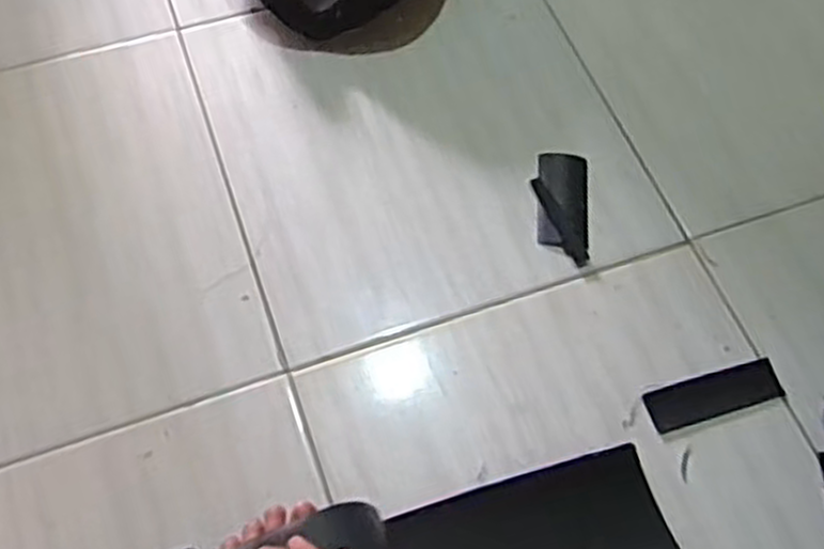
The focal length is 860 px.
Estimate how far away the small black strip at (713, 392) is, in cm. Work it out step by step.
Edge pixels: (649, 417), (777, 376)
True size ≈ 11.7 cm
Apparent size = √((777 - 649)² + (417 - 376)²) = 134 px
Depth = focal length · true size / apparent size = 860 · 11.7 / 134 = 75.1 cm
